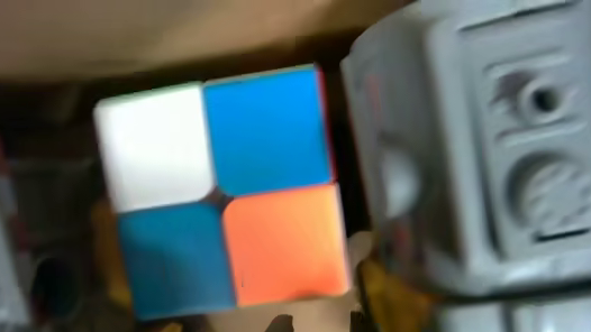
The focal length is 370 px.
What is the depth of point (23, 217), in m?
0.072
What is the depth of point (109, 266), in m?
0.094
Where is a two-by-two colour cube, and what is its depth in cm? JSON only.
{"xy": [215, 146], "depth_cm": 7.8}
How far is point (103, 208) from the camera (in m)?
0.095
